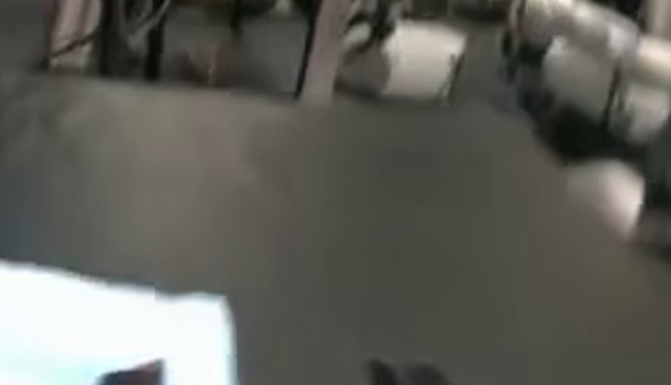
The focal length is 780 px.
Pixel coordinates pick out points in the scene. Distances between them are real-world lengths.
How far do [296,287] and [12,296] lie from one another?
15.0cm

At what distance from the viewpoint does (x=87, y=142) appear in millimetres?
468

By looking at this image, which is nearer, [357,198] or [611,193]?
[357,198]

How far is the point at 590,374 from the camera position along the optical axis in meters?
0.39

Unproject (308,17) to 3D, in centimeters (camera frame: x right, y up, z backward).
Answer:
(-14.5, 85.8, -381.3)

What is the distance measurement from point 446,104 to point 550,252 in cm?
264.3

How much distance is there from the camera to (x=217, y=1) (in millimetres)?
3665

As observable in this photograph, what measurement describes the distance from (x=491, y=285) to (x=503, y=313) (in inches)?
0.94

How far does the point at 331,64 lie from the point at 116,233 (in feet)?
4.66

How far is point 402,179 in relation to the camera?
526mm

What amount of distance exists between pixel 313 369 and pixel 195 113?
0.25 metres

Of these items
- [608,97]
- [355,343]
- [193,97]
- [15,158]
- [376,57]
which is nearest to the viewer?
[355,343]

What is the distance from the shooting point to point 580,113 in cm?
208.3

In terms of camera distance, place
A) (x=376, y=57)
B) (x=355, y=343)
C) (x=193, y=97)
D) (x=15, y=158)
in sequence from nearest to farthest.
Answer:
(x=355, y=343), (x=15, y=158), (x=193, y=97), (x=376, y=57)

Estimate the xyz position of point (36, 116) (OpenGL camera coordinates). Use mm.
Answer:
(-194, 50, -480)

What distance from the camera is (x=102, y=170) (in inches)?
17.41

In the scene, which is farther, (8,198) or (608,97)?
(608,97)

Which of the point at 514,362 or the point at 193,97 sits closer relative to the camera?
the point at 514,362

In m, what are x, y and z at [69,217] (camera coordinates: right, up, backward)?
(-0.142, -0.013, -0.395)

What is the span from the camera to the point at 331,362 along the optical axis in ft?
1.15

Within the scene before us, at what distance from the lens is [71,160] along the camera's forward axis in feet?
1.46

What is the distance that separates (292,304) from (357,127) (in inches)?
9.06

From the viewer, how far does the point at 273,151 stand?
0.52m
